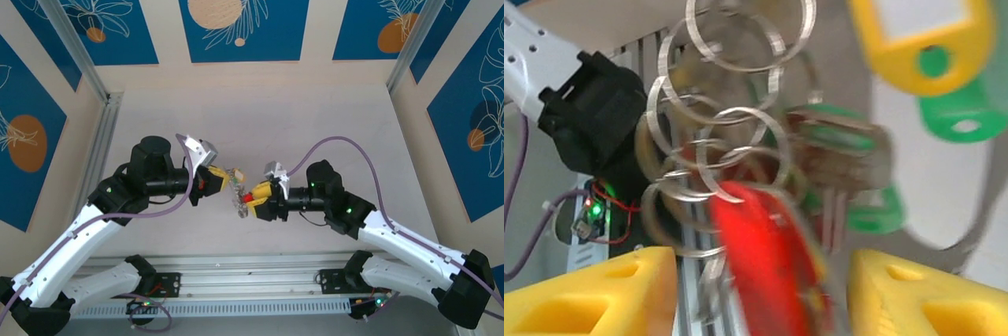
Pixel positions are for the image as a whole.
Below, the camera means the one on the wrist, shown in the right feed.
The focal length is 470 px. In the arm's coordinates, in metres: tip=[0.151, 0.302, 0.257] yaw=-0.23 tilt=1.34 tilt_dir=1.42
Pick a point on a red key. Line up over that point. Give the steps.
Red key: at (752, 234)
Where the gripper would land: (761, 269)
Offset right in the image ≈ 0.003 m
Offset up in the image ≈ 0.001 m
Image right, in the arm's axes = (cos(yaw), sin(yaw)) = (cos(-0.23), sin(-0.23)) = (0.974, -0.228)
Image up, in the arm's axes = (-sin(yaw), cos(yaw)) = (0.228, 0.974)
Move = offset right · image right + offset up · image up = 0.003 · (0.974, -0.228) + 0.001 · (0.228, 0.974) = (0.003, 0.000) m
Target = tip + move = (0.151, 0.302) + (0.003, 0.000) = (0.154, 0.302) m
Distance to move = √(0.003² + 0.000²) = 0.003 m
Lined up already (within 0.02 m)? 0.003 < 0.02, so yes
